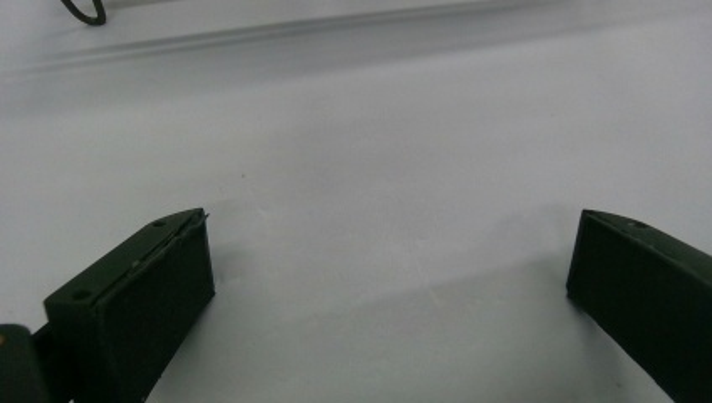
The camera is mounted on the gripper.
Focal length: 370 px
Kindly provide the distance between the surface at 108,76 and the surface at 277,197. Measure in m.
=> approx. 0.083 meters
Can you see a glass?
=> no
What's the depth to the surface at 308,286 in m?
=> approx. 0.099 meters
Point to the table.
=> 378,126
